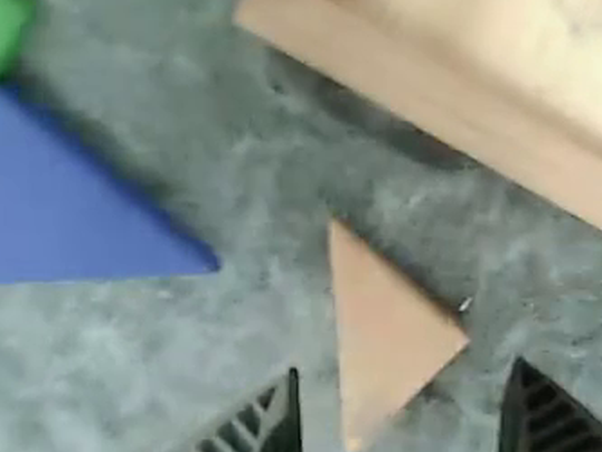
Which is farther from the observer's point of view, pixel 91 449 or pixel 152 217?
pixel 91 449

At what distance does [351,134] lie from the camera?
0.147 metres

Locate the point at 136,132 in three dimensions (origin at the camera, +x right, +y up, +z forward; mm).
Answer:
(-29, 16, 152)

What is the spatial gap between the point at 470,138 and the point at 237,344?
6.1 cm

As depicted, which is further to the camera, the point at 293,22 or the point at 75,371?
the point at 75,371

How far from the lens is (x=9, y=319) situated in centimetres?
16.6

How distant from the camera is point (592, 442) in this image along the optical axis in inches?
4.04

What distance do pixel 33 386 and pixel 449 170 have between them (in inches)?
3.67

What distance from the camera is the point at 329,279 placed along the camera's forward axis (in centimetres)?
15.5

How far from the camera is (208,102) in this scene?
14.9 centimetres

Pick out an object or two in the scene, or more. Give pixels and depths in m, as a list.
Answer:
- tray [536,160]: 0.135 m
- blue triangle [20,214]: 0.151 m
- small tan triangle [387,335]: 0.148 m

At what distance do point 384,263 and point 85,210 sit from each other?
0.174ft

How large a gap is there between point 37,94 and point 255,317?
0.181ft

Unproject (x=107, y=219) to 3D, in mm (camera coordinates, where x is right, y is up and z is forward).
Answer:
(-34, 1, 149)

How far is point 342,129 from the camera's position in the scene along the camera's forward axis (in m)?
0.147

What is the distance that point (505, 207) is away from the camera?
147mm

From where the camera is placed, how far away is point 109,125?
152 mm
